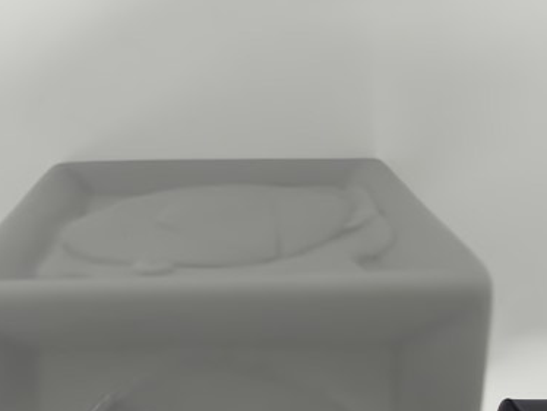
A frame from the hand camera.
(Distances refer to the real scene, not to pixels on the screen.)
**Question:** The spot at (480, 0) is how far from the spot at (2, 180)?
**Answer:** 8.0 centimetres

**Question:** Tell me which of the spot at (224, 5) and the spot at (417, 401) is more distant from the lens.
**Answer:** the spot at (224, 5)

**Question:** I'm wondering how far the spot at (271, 402) is from the spot at (357, 94).
**Answer:** 5.7 centimetres

**Question:** For the spot at (84, 176) and the spot at (271, 402), whose distance to the camera is larger?
**Answer:** the spot at (84, 176)

**Question:** Quick one: depth of the spot at (357, 94)?
**Answer:** 11.9 centimetres

**Question:** Say how far the spot at (84, 176) is from the spot at (224, 5).
**Answer:** 3.5 centimetres

**Question:** How far into the scene is the spot at (2, 180), counting from the camera?
**Answer:** 11.9 centimetres

**Question:** What's the distance from my viewpoint to the spot at (480, 0)?
**Answer:** 11.6 centimetres

